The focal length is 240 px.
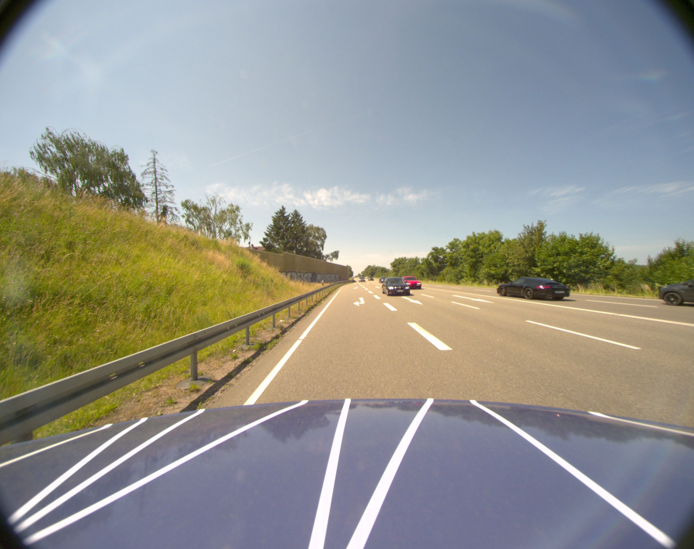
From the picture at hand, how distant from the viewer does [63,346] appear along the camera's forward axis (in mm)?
4656

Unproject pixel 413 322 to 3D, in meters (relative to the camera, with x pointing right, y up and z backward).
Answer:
(2.30, -1.62, -8.63)

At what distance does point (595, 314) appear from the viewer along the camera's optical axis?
9300 mm

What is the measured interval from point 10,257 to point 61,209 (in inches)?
181

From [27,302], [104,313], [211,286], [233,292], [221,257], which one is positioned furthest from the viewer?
[221,257]

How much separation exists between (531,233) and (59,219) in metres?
37.4

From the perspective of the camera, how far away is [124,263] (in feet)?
28.3

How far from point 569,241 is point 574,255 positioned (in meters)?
1.43

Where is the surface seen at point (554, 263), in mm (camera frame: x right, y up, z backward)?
(20530, 1407, -24294)

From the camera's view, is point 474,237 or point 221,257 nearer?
point 221,257

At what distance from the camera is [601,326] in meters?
7.37

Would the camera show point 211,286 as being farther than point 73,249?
Yes

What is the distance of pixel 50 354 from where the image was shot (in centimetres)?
441

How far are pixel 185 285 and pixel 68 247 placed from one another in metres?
3.29

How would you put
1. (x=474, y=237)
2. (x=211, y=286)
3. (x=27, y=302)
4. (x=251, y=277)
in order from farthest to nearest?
(x=474, y=237) > (x=251, y=277) > (x=211, y=286) > (x=27, y=302)

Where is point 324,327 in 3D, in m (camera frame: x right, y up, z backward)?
(-0.81, -1.71, -8.38)

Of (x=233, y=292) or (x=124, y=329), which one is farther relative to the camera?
(x=233, y=292)

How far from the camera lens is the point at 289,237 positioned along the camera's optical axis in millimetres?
53818

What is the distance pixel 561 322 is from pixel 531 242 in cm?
2326

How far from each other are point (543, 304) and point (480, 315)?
17.3 feet

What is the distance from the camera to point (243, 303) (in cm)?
1231

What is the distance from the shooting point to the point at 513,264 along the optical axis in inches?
1146

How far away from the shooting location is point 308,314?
1170cm
